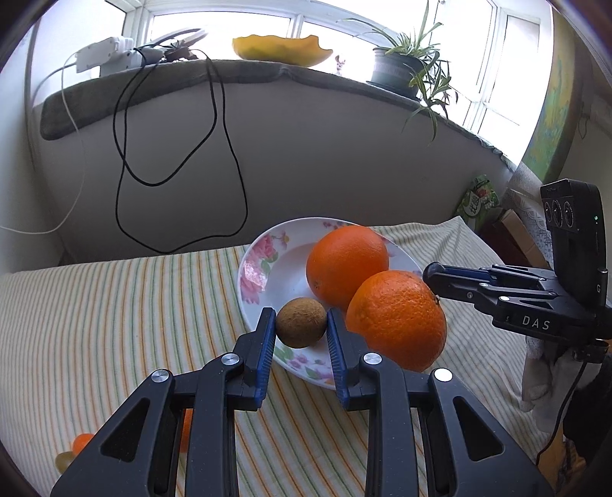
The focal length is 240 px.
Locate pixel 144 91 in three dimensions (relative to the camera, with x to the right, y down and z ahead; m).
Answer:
(-0.226, -0.233, 0.219)

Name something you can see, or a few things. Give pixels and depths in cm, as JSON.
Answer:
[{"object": "flowered plate", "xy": [264, 249], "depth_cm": 20.8}]

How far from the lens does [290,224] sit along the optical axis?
234mm

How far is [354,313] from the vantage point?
133mm

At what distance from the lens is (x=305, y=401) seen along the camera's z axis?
14.5 centimetres

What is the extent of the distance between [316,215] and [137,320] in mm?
431

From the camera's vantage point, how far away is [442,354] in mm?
185

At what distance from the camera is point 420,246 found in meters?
0.31

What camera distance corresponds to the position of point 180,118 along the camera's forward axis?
277 mm

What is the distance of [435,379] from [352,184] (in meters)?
0.48

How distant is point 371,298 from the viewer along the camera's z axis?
0.420 feet

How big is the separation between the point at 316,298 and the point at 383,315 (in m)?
0.09

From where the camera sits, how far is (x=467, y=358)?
7.20 inches

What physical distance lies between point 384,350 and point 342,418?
73mm

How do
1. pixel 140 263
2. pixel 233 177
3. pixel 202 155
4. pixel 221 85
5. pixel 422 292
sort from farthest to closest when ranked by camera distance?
pixel 233 177, pixel 202 155, pixel 221 85, pixel 140 263, pixel 422 292

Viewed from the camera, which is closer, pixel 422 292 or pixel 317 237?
pixel 422 292

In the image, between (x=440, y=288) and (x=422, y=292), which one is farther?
(x=440, y=288)

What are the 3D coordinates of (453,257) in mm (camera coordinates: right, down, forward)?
(232, 4, 305)
